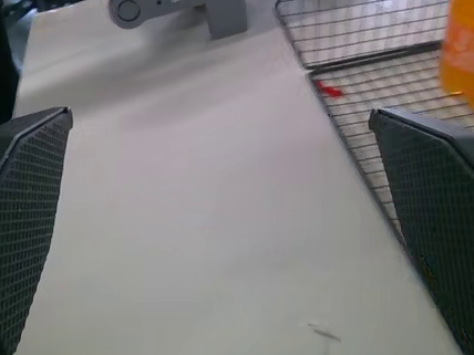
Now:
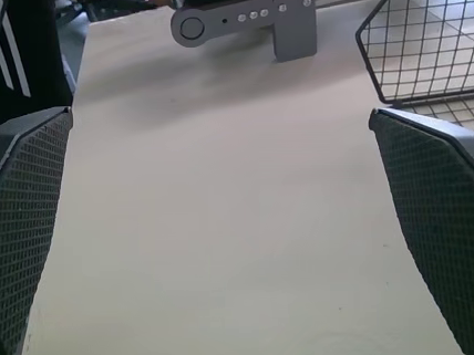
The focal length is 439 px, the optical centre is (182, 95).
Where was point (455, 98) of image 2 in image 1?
[367, 61]
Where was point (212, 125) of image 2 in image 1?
[153, 101]
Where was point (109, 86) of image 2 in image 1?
[54, 73]
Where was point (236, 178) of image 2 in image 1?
[175, 145]
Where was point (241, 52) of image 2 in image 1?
[179, 32]
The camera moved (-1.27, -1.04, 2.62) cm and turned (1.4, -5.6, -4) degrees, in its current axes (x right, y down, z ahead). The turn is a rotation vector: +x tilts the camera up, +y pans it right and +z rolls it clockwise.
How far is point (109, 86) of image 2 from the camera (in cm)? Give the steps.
In image 1: (54, 73)
Lens distortion: small
Without the rotation = (54, 73) rotated by (-1.4, 5.6, 4) degrees = (101, 77)
Shift in y = 77 − 86 = -9 px, too small to triangulate
Depth ≈ 45.4 cm
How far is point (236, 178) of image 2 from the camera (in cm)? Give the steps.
In image 1: (175, 145)
Lens distortion: small
Without the rotation = (175, 145) rotated by (-1.4, 5.6, 4) degrees = (214, 157)
Shift in x = 214 − 236 = -22 px
Pixels from centre = 214 − 182 = 32 px
Depth = (focal length × move right − pixels from centre × move ahead) ÷ shift = (439 × (-1.27) − 32 × 2.62) ÷ (-22) = (-557.53 − 83.84) ÷ (-22) = -641.37 ÷ (-22) = 29.2 cm
